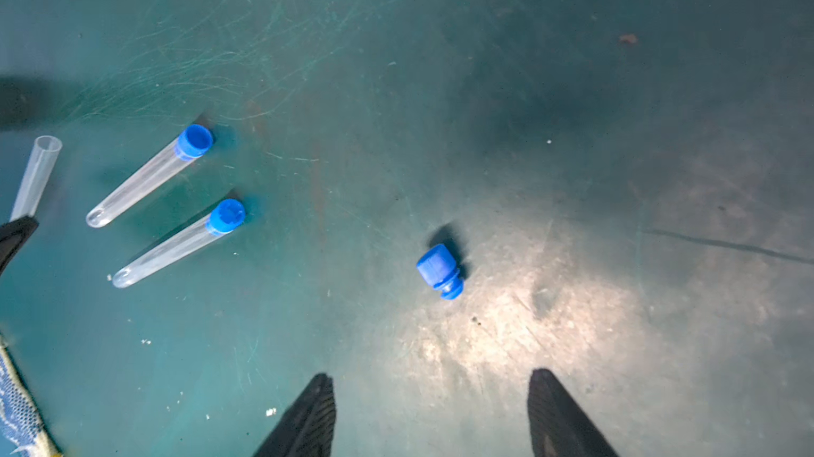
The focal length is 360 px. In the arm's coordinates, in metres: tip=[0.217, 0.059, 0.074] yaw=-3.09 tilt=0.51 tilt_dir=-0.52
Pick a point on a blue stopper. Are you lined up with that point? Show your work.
Blue stopper: at (195, 142)
Going straight down, the gripper lands at: (491, 289)
Offset right in the picture ≈ -0.174 m
Offset up in the picture ≈ 0.054 m
Picture right, in the arm's axes = (cos(yaw), sin(yaw)) = (cos(-3.09), sin(-3.09)) = (-0.999, -0.052)
Picture up, in the arm's axes = (-sin(yaw), cos(yaw)) = (0.052, -0.999)
Move = offset right × picture right + offset up × picture up = -0.174 × (-0.999, -0.052) + 0.054 × (0.052, -0.999) = (0.177, -0.045) m
New position = tip + move = (0.217, 0.059) + (0.177, -0.045) = (0.394, 0.014) m
Distance to move = √(0.177² + (-0.045)²) = 0.183 m
Lined up (within 0.02 m)? 0.183 ≥ 0.02, so no
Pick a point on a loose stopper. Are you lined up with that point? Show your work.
Loose stopper: at (440, 271)
Going straight down, the gripper lands at: (491, 289)
Offset right in the picture ≈ -0.020 m
Offset up in the picture ≈ 0.009 m
Picture right, in the arm's axes = (cos(yaw), sin(yaw)) = (cos(-3.09), sin(-3.09)) = (-0.999, -0.052)
Picture up, in the arm's axes = (-sin(yaw), cos(yaw)) = (0.052, -0.999)
Move = offset right × picture right + offset up × picture up = -0.020 × (-0.999, -0.052) + 0.009 × (0.052, -0.999) = (0.020, -0.008) m
New position = tip + move = (0.217, 0.059) + (0.020, -0.008) = (0.237, 0.051) m
Distance to move = √(0.020² + (-0.008)²) = 0.022 m
Lined up (within 0.02 m)? 0.022 ≥ 0.02, so no
